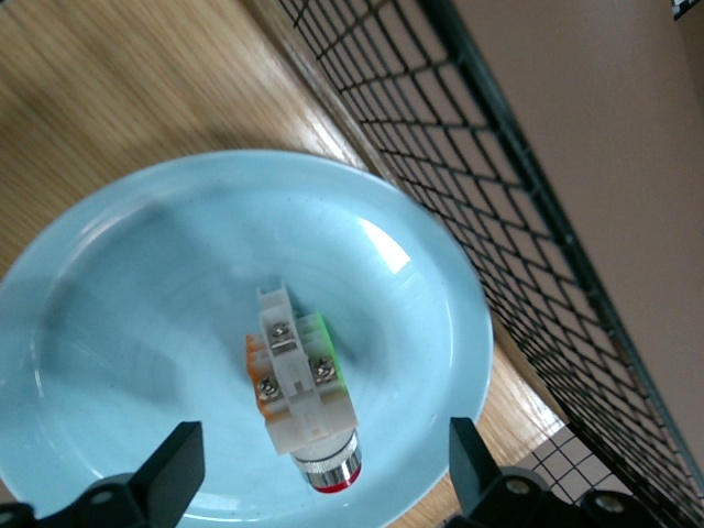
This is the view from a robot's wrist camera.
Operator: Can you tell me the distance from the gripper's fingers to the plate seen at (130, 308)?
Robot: 8.6 centimetres
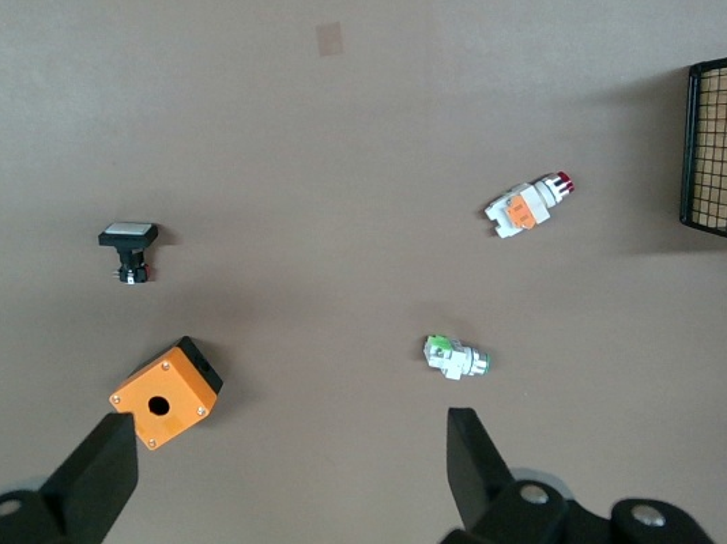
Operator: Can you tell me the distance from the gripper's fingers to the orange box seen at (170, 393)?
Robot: 39.2 centimetres
